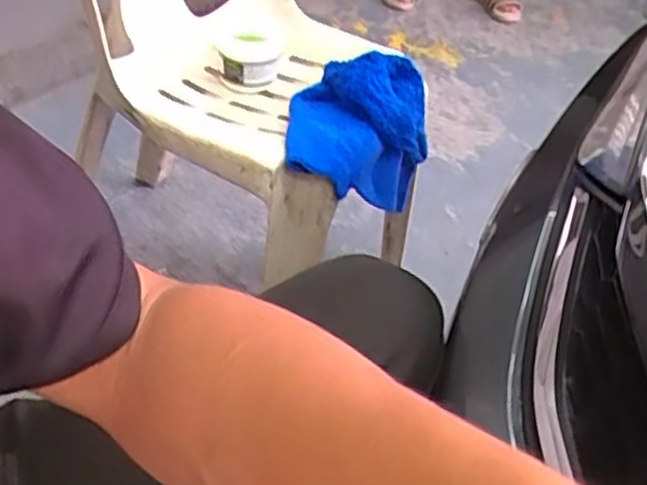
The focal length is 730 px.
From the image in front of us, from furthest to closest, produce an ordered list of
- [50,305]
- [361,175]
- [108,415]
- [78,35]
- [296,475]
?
[78,35] → [361,175] → [108,415] → [50,305] → [296,475]

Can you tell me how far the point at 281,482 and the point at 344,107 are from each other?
28.12 inches

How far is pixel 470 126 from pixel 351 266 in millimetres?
1275

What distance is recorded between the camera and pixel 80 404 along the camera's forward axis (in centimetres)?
32.3

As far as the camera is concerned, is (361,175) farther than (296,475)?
Yes

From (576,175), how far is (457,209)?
2.820 ft

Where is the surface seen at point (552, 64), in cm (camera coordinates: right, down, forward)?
(60.3, -46.7, 189.9)

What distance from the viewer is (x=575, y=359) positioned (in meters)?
0.512

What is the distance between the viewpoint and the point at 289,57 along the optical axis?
109.8 cm

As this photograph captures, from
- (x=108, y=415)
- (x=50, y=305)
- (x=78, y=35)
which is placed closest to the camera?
(x=50, y=305)

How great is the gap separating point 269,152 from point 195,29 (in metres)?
0.309

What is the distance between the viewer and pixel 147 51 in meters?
0.966

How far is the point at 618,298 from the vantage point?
0.459 metres

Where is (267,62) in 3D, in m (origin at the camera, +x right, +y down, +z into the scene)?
(-0.071, -0.230, 0.935)

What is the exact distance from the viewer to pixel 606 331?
47.0 cm

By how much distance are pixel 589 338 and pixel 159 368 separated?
1.039 ft

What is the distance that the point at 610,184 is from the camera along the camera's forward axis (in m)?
0.484

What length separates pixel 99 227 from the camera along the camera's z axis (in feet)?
0.951

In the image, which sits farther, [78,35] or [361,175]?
[78,35]

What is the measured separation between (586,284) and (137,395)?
12.65 inches

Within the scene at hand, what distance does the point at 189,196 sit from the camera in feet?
4.523

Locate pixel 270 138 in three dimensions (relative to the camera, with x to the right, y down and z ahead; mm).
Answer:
(-61, -120, 843)

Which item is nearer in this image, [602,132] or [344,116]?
[602,132]
